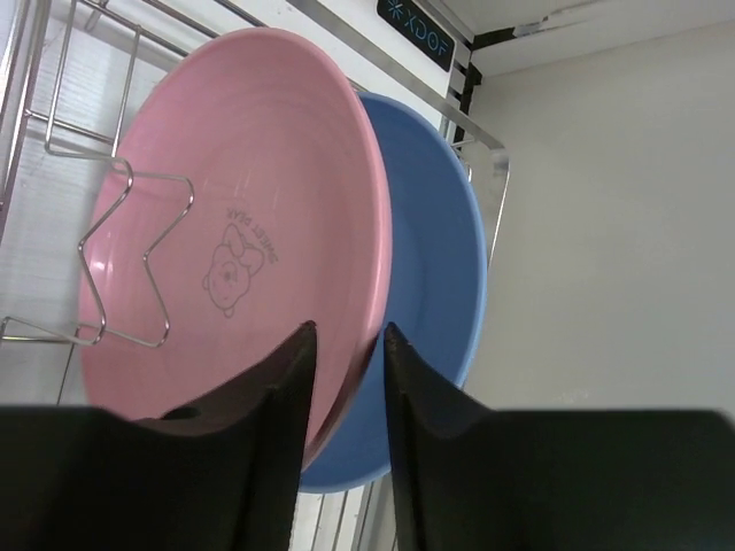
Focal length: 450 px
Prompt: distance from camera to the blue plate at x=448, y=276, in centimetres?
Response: 18.8

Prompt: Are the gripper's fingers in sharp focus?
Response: No, the dark fingers close to the camera look rather blurry.

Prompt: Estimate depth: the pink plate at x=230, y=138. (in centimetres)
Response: 20.4

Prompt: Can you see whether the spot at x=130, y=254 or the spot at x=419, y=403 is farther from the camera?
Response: spot at x=130, y=254

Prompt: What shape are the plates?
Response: They are round, though they look oval from this angle.

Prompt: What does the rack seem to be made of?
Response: Shiny metal wire

